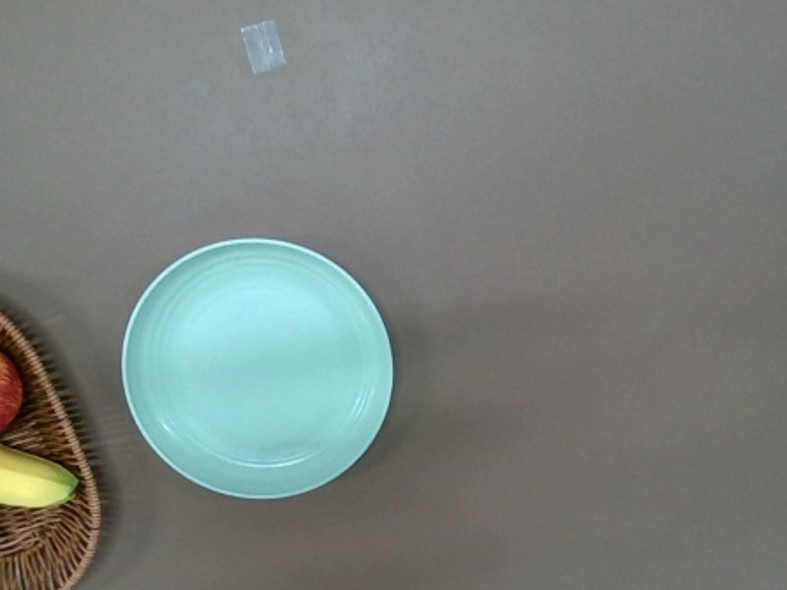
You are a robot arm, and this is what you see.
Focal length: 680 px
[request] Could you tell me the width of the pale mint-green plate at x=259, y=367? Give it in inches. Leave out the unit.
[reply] 7.8
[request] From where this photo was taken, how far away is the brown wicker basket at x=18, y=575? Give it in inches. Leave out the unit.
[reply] 21.4
